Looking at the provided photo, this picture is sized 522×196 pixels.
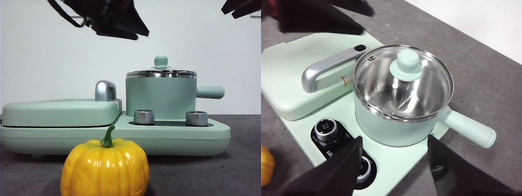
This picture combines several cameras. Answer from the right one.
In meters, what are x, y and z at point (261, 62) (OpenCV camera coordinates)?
(-0.249, -0.067, 0.346)

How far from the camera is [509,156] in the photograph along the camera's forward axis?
1.273 ft

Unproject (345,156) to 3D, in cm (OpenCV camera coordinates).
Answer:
(-2.5, 3.0, 9.2)

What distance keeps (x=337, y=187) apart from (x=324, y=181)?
0.013m

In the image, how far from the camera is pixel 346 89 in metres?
0.356

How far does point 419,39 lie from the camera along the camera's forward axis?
2.071 feet

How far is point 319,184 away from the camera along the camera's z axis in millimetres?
70

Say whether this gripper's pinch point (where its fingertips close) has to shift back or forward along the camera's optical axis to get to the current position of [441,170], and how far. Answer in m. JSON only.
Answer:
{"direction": "back", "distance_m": 0.029}

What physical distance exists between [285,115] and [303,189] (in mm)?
276

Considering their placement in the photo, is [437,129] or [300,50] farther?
[300,50]

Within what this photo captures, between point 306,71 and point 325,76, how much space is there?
0.039m

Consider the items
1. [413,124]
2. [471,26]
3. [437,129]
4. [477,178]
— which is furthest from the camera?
[471,26]

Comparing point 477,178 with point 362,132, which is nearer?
point 477,178

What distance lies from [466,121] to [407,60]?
130mm

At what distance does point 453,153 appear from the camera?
0.311 feet

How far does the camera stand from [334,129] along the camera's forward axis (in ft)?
0.960

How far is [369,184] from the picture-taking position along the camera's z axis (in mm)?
264

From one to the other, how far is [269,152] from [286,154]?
0.039 m

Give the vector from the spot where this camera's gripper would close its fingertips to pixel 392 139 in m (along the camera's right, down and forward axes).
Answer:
(-0.004, 0.035, 0.163)

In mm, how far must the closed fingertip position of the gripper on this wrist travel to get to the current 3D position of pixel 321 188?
62

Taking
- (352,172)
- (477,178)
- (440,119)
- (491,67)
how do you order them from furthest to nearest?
(491,67) > (440,119) > (352,172) > (477,178)

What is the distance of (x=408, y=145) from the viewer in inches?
12.33

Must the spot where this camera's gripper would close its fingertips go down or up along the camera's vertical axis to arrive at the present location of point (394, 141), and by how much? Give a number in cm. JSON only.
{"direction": "down", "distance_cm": 4.1}

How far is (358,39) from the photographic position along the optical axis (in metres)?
0.433

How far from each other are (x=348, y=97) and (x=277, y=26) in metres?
0.409

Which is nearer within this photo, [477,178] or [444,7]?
[477,178]

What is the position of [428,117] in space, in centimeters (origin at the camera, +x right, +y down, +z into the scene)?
(4.6, 2.7, 25.0)
